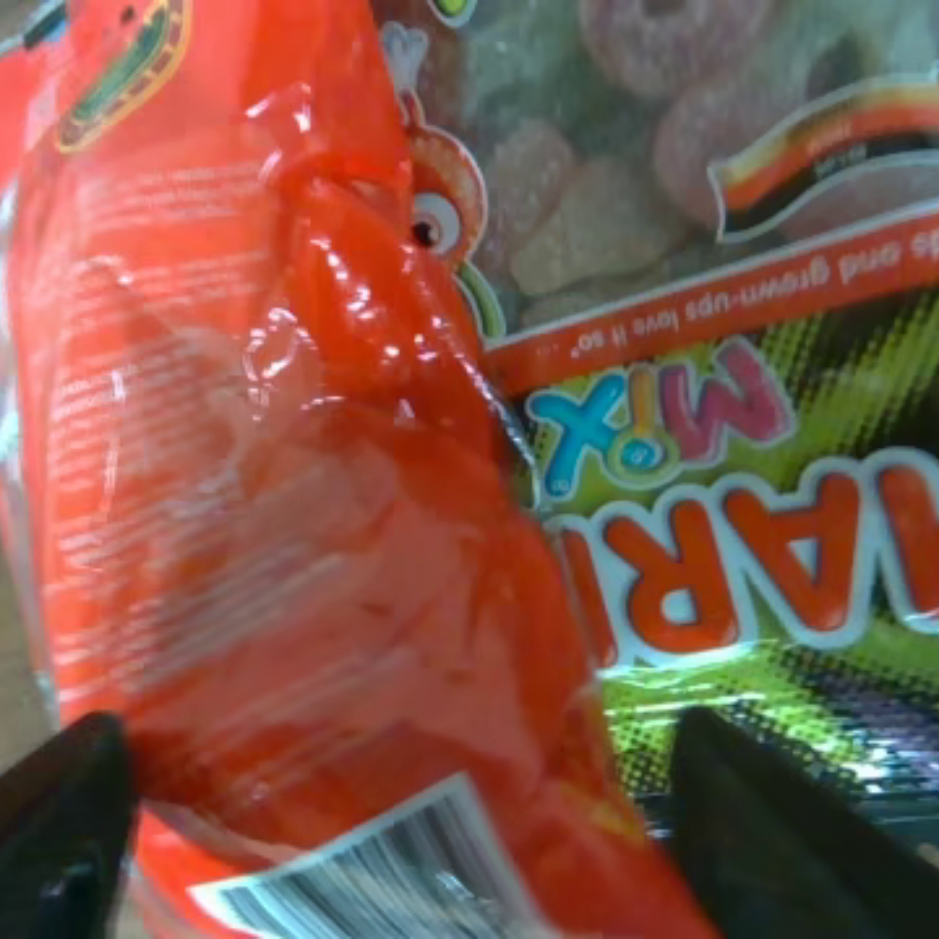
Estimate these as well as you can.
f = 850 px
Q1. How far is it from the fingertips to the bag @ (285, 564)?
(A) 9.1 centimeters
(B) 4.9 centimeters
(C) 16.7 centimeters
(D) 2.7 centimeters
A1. D

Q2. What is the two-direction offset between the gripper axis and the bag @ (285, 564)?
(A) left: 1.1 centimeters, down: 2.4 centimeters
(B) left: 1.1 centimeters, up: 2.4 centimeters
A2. B

